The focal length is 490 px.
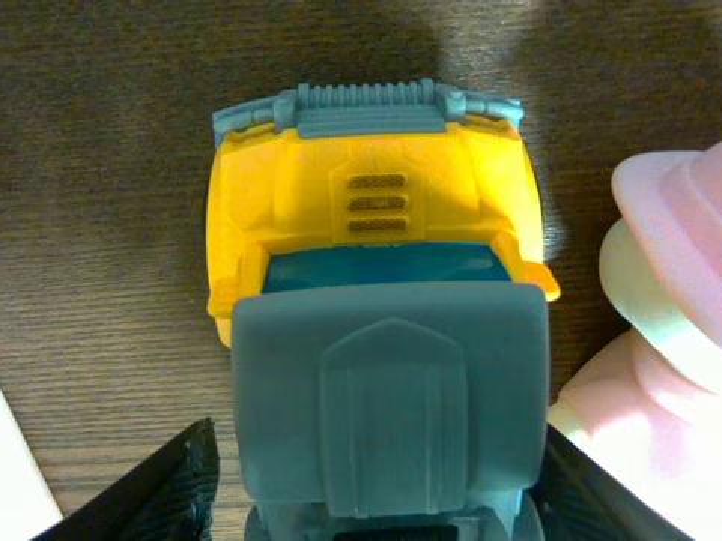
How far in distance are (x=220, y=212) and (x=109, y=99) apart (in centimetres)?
5.4

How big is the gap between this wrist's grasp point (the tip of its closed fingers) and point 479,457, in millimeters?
38

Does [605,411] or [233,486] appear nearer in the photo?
[233,486]

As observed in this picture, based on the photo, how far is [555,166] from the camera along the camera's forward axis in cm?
11.7

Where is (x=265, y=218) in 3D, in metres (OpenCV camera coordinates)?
(-0.014, -0.008, 0.074)

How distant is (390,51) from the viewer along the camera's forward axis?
0.106 metres

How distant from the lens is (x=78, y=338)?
13.0 centimetres

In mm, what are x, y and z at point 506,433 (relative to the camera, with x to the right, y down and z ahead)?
(19, 21, 63)

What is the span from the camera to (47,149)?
0.365 feet

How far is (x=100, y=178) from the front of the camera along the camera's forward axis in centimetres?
11.4

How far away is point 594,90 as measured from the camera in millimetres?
111

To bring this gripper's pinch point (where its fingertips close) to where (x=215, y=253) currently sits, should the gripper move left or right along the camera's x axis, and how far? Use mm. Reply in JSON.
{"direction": "left", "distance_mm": 22}

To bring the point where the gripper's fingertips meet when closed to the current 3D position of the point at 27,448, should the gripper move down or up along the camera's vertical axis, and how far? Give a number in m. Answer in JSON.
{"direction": "down", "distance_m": 0.018}

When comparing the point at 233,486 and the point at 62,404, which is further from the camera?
the point at 62,404

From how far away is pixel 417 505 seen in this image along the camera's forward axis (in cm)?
6.3

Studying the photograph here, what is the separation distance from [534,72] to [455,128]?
4.7cm

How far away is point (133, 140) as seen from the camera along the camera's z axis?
0.365 ft

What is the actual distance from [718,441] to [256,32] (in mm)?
130

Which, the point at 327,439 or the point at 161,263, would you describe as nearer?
the point at 327,439

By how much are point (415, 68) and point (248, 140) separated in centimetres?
4.8

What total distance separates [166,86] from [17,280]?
65 millimetres

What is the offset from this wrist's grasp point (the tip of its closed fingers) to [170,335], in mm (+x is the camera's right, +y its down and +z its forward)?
(-50, -17, 36)

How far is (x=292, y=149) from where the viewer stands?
7.3 cm

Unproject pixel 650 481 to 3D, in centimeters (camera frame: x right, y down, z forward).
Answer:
(6.4, 4.6, 10.7)

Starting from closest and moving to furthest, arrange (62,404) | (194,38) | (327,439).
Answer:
1. (327,439)
2. (194,38)
3. (62,404)

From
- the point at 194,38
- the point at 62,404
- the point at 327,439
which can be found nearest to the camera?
the point at 327,439
